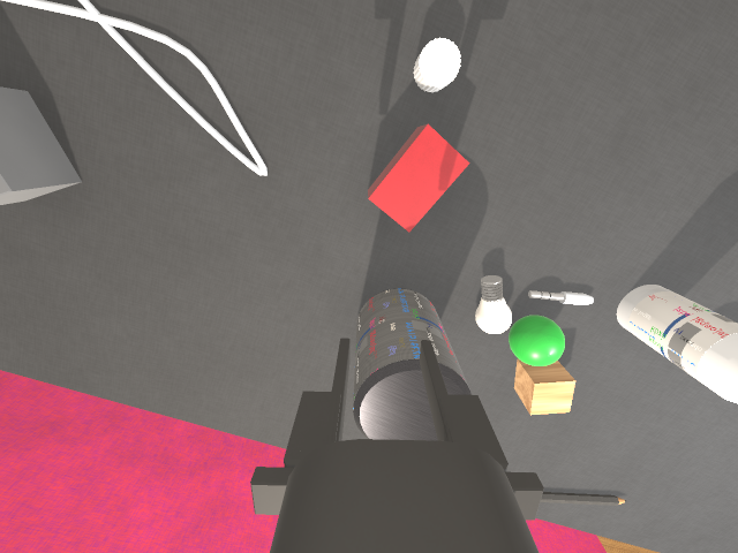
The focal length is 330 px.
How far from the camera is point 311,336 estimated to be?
0.307 meters

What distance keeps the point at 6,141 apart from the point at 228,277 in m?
0.157

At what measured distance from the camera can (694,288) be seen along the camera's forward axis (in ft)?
0.963

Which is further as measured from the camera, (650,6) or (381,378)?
(650,6)

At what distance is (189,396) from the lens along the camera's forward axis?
1.088ft

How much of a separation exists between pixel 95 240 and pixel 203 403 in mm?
180

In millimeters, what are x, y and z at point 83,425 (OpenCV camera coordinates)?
(-491, 257, 569)

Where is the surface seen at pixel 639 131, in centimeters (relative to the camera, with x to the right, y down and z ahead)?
(20.0, -10.7, 24.5)

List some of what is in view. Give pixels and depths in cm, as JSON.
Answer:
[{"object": "cube", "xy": [544, 387], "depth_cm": 28.8}, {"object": "bottle", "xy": [685, 335], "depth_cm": 23.9}, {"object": "block", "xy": [416, 176], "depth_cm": 21.3}, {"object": "can", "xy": [397, 366], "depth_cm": 19.1}, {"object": "cap", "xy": [437, 65], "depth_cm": 20.6}, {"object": "ball", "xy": [536, 340], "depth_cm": 26.6}]

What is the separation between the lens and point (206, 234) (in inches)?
10.63

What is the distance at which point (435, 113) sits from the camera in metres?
0.239

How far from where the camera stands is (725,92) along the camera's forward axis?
0.236m

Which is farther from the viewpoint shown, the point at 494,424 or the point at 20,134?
the point at 494,424

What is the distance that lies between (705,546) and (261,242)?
673 millimetres

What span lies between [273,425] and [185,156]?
26.9 centimetres

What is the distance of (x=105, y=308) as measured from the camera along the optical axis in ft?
0.964

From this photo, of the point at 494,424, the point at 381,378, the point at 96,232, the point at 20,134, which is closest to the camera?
the point at 381,378

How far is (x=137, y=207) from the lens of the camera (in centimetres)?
26.1
